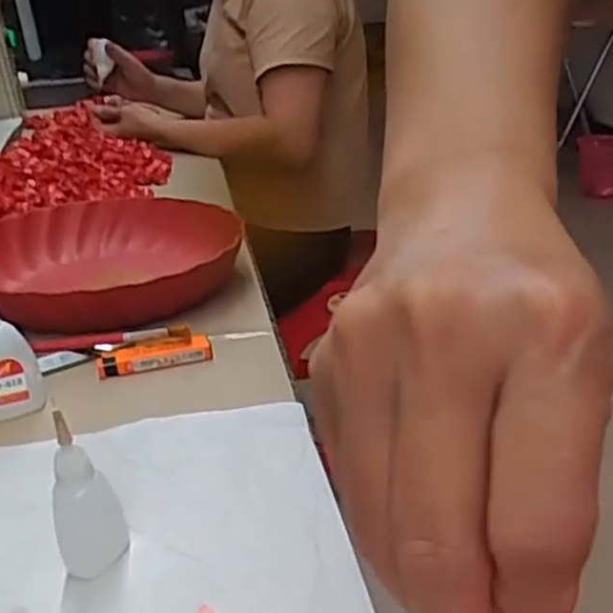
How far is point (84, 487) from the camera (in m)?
0.335
